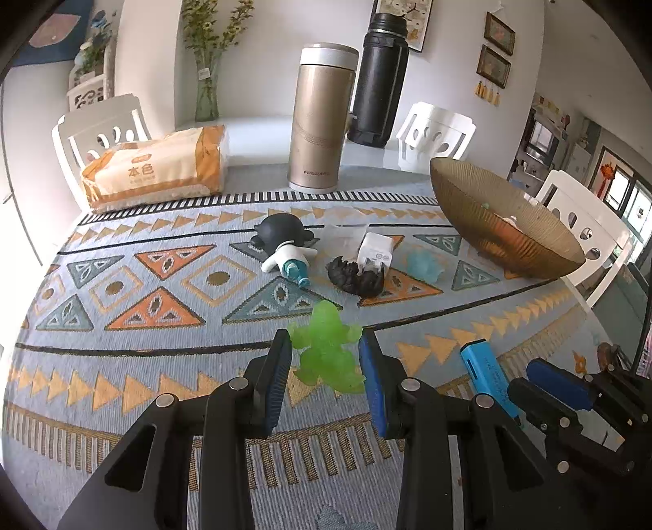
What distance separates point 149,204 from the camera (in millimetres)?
257

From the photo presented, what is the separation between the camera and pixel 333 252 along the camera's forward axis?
0.760 feet

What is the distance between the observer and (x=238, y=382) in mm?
78

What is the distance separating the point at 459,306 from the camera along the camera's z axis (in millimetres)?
201

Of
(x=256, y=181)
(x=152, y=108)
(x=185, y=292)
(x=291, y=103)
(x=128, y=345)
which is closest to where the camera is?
(x=128, y=345)

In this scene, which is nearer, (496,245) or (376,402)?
(376,402)

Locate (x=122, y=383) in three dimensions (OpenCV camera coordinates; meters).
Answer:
(-0.128, 0.071, 0.109)

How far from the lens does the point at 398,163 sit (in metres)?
0.511

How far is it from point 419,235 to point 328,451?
9.67 inches

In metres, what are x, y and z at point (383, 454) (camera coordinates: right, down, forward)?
(0.033, 0.100, 0.109)

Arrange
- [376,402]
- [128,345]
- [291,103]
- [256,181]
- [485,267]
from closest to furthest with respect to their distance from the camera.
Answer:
[376,402] < [128,345] < [485,267] < [256,181] < [291,103]

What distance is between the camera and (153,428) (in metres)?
0.052

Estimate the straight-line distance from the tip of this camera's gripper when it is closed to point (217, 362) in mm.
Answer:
68

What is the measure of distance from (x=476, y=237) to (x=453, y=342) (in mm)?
128

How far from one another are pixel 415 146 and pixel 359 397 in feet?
3.118

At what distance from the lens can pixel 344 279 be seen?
0.596ft

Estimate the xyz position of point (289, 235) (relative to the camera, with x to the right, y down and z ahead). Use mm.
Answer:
(-27, -30, 199)

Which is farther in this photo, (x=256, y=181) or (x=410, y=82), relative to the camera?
(x=410, y=82)

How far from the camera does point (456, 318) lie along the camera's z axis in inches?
7.49

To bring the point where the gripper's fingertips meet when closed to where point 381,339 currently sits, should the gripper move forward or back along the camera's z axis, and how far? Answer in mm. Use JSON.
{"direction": "forward", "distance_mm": 37}

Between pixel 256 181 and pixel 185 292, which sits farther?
pixel 256 181

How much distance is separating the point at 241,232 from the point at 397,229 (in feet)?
0.570

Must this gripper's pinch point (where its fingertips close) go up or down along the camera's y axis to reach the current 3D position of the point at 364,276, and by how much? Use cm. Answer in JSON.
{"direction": "up", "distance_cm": 3.2}

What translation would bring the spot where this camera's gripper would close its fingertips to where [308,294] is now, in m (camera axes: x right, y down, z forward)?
(-0.011, -0.018, 0.060)

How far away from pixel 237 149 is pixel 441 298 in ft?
1.481

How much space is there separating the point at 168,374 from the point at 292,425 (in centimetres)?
8.2

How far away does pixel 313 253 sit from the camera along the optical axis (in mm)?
205
